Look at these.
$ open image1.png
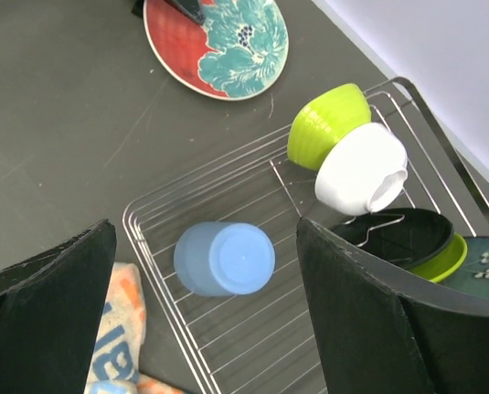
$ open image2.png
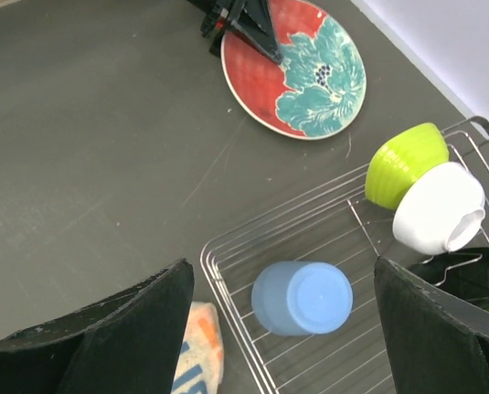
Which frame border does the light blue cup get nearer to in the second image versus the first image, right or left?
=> right
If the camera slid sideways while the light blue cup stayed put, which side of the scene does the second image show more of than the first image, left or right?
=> left
